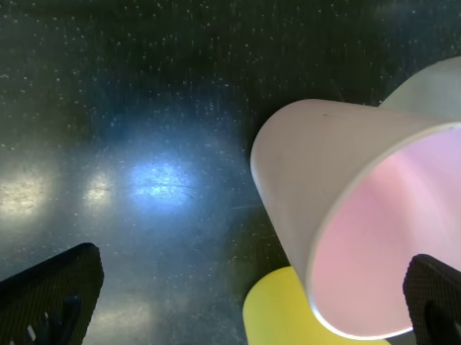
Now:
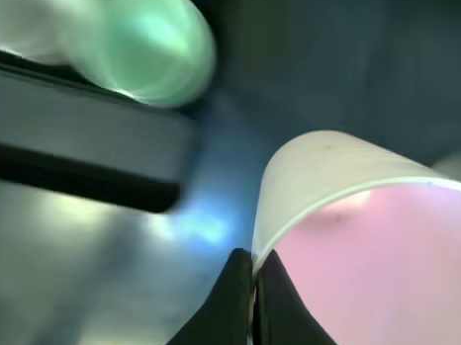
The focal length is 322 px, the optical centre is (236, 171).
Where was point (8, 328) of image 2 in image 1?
out of view
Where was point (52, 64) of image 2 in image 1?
out of view
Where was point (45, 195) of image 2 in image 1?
out of view
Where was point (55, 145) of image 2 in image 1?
out of view
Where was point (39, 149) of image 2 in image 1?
out of view
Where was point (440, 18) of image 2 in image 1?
out of view
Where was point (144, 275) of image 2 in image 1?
out of view
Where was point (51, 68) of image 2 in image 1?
out of view
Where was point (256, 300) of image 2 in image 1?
on the gripper
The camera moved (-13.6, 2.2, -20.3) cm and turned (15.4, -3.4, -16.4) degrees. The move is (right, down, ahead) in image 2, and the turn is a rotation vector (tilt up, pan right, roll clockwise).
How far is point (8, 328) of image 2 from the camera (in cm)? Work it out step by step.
Same point in image 1: out of view, so can't triangulate
Depth ≈ 31.6 cm
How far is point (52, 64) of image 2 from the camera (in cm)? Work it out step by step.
Same point in image 1: out of view, so can't triangulate
Depth ≈ 28.2 cm
